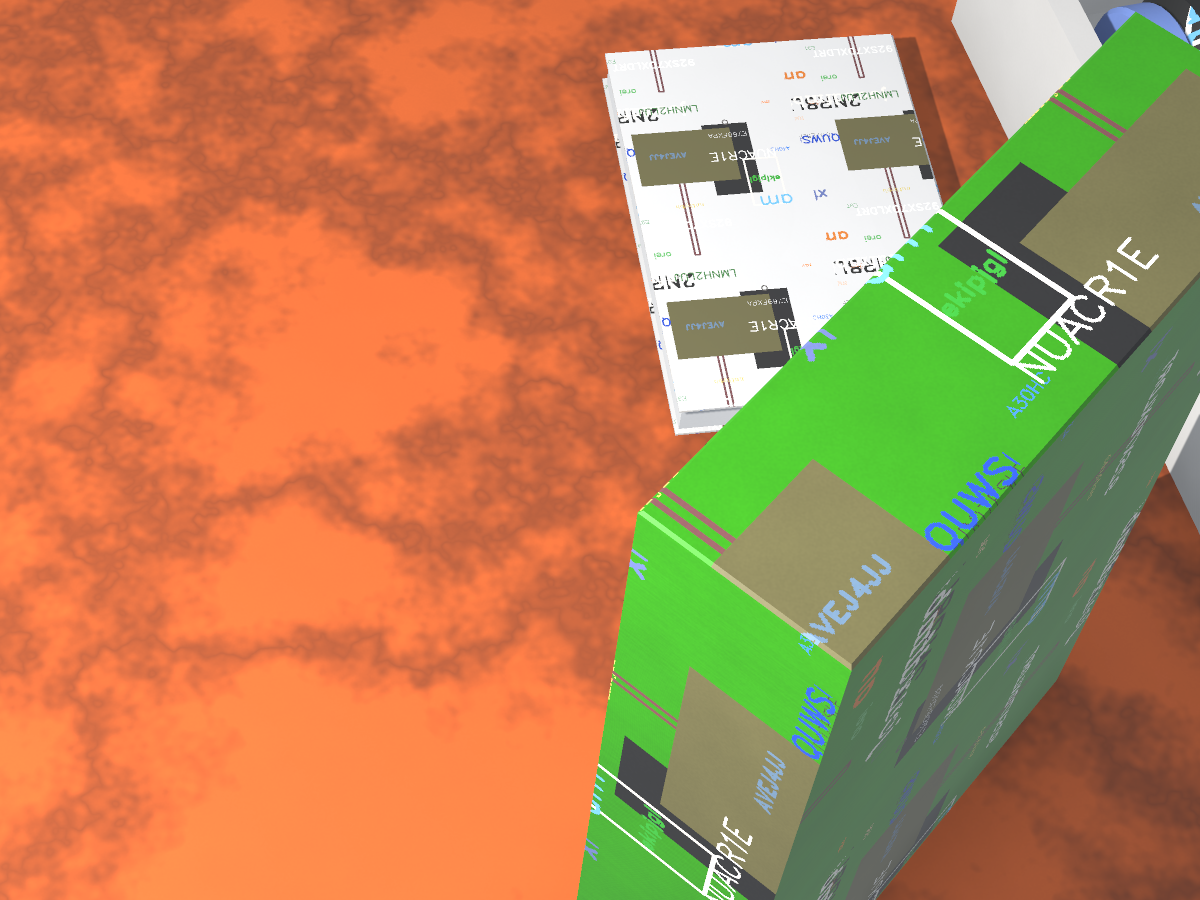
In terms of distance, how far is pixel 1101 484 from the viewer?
2.010 ft

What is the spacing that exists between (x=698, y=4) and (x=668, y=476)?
0.231 m

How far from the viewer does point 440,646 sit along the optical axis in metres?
0.800

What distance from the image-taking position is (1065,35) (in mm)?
873

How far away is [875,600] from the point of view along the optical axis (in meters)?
0.488

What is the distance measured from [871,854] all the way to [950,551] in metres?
0.209

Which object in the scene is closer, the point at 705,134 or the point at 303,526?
the point at 303,526

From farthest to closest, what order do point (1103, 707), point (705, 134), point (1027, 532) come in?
point (705, 134) → point (1103, 707) → point (1027, 532)

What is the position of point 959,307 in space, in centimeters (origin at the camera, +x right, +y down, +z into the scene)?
(8.1, -3.2, 53.1)

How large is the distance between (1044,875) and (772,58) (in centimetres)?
34.7

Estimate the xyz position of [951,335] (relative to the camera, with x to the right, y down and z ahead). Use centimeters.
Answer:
(7.8, -2.6, 52.7)

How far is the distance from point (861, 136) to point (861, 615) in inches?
18.16

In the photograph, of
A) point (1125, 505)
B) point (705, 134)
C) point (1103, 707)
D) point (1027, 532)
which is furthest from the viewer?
point (705, 134)

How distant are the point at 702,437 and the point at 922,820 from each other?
0.181 m

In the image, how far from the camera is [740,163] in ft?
2.971

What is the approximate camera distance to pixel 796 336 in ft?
2.829

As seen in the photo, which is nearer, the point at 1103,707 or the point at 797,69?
the point at 1103,707

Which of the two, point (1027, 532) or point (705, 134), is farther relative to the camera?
point (705, 134)

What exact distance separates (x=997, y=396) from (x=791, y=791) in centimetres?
10.1

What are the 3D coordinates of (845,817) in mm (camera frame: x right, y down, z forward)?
(62, 93, 596)

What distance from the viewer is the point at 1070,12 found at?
879mm

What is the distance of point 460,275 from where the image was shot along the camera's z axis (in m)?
0.887

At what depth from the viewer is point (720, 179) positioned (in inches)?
35.45
